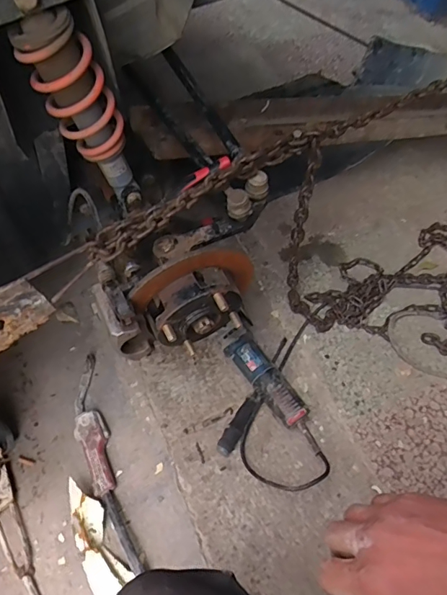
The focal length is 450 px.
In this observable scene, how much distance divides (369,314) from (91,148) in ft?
2.08

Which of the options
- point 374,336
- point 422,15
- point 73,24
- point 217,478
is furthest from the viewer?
point 422,15

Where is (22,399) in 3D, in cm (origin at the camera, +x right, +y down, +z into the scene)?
(-39.7, 20.2, 88.1)

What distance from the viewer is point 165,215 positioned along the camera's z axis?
0.58m

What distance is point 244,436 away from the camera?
2.631ft

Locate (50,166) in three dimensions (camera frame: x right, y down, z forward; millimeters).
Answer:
(-261, -199, 673)

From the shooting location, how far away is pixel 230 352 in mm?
843

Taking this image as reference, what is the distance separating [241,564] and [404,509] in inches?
18.69

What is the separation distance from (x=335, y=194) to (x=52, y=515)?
36.15 inches

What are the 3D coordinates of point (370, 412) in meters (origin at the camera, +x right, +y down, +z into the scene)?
(0.272, 0.213, 0.826)

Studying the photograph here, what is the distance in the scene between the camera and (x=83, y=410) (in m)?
0.84

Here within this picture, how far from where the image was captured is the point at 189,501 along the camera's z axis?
75.4 centimetres

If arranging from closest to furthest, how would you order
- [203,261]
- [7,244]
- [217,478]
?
[203,261] → [7,244] → [217,478]

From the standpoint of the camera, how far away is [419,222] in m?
1.08

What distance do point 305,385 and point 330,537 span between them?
0.50m

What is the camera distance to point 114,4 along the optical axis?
1.732 feet

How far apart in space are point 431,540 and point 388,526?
29 mm

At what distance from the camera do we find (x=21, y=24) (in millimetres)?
459

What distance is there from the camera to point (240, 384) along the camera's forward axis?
0.86m

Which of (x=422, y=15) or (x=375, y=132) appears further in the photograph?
(x=422, y=15)

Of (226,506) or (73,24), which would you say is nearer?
(73,24)

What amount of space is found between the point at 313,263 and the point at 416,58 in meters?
0.77
